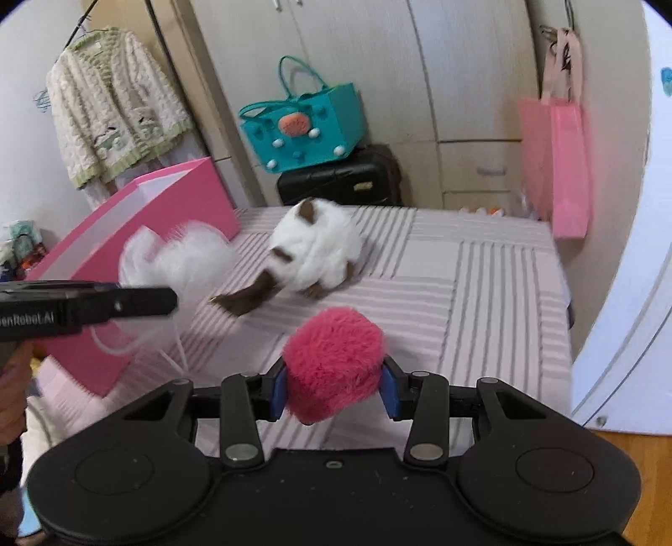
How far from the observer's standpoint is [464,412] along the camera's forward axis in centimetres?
8.4

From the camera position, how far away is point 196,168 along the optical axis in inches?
12.66

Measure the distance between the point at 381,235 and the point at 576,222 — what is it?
1.458 feet

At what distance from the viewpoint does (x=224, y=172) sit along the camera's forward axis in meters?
1.337

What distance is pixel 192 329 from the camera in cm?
28.5

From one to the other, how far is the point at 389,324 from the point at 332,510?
197mm

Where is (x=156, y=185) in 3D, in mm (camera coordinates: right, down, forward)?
(-277, -168, 413)

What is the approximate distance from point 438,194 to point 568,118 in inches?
26.07

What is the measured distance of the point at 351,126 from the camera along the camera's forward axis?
816 millimetres

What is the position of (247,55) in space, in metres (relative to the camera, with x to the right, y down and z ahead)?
(-0.292, -0.808, 0.811)

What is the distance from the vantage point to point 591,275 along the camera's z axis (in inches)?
17.12

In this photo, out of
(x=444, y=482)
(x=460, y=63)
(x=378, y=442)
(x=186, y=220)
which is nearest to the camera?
(x=444, y=482)

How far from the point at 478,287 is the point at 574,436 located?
0.202m

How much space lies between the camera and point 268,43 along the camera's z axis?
2.522 feet

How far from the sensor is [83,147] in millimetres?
766

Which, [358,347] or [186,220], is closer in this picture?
[358,347]

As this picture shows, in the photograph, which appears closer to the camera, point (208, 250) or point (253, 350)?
point (208, 250)

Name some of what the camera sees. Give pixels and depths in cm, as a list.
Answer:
- pink fluffy ball [334, 361]: 12.8 cm
- striped table [483, 294]: 23.1 cm
- white plush cat [315, 252]: 23.8 cm
